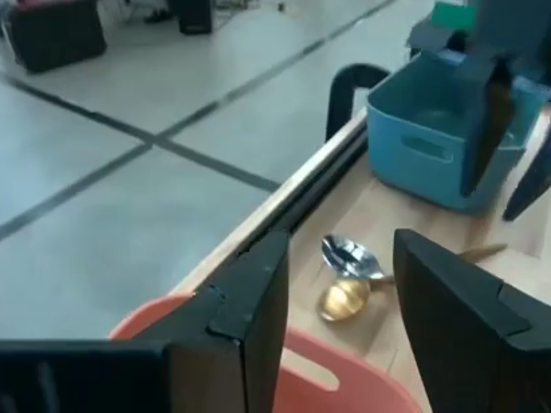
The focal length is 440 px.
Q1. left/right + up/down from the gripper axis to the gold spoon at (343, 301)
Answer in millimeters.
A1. right: 16 and down: 136

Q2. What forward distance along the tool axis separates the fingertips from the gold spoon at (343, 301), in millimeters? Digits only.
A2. 166

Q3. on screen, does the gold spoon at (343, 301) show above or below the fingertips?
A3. below

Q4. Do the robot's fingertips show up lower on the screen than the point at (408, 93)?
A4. yes

